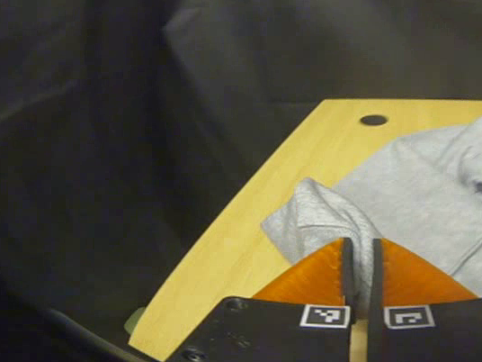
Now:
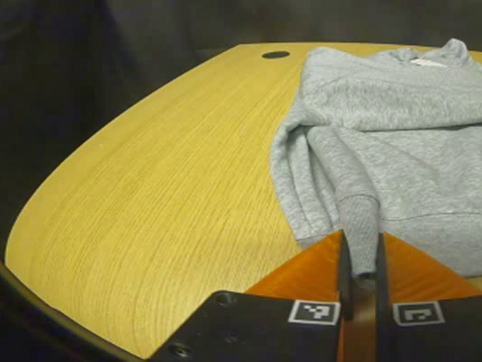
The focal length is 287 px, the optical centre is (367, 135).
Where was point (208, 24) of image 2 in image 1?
[288, 76]
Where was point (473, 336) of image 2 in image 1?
on the gripper
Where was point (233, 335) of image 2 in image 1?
on the gripper
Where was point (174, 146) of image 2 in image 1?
hidden
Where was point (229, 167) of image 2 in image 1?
hidden
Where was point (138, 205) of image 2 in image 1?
hidden
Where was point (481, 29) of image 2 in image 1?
out of view
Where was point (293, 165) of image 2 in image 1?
hidden
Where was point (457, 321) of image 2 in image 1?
on the gripper
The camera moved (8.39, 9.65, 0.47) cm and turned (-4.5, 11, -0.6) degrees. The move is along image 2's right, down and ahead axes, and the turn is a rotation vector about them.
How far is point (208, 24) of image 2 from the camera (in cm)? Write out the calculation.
In image 1: (288, 76)
Lens distortion: too large to triangulate
Estimated depth ≈ 56.0 cm
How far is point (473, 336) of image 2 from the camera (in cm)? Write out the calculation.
In image 1: it moves with the camera, so can't triangulate
Estimated depth ≈ 5.4 cm
